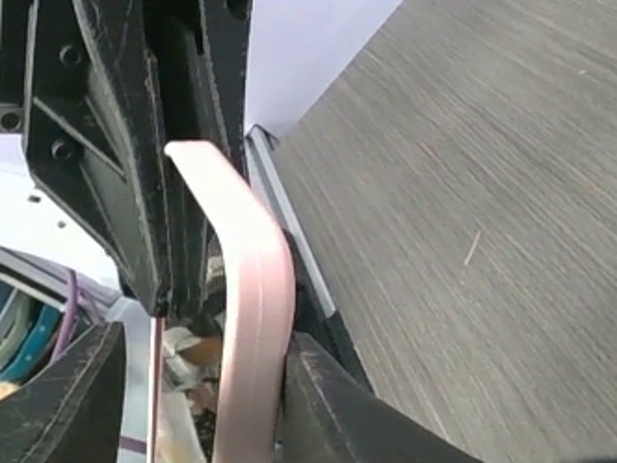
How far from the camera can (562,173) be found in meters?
0.433

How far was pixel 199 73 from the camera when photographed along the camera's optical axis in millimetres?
191

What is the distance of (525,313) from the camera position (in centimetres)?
39.8

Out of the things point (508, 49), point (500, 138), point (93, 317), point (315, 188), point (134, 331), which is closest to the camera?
point (500, 138)

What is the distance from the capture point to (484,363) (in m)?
0.400

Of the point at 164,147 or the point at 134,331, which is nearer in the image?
the point at 164,147

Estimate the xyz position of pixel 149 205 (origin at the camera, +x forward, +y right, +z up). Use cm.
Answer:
(17.1, -3.8, 0.6)

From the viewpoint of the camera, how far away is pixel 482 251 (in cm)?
44.6

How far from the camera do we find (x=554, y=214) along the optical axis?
0.420m

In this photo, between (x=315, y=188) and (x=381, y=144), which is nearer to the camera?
(x=381, y=144)

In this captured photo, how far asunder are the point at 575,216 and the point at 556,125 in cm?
7.2

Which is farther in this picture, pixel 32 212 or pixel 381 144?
pixel 381 144

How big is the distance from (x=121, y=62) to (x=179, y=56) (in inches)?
1.05

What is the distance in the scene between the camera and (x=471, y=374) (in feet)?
1.320

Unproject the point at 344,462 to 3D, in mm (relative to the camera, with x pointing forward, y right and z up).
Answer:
(80, 4, -25)

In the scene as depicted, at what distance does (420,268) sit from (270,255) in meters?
0.361

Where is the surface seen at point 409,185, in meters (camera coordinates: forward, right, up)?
(0.536, 0.071, 0.033)

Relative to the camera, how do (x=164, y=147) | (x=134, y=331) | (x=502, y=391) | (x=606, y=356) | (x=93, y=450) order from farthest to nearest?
1. (x=134, y=331)
2. (x=502, y=391)
3. (x=606, y=356)
4. (x=164, y=147)
5. (x=93, y=450)

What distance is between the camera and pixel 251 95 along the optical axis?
787 mm

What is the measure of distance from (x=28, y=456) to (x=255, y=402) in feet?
0.185

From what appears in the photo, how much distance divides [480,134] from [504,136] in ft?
0.073

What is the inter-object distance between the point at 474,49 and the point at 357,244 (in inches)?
6.65

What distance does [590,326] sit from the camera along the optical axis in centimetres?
36.5
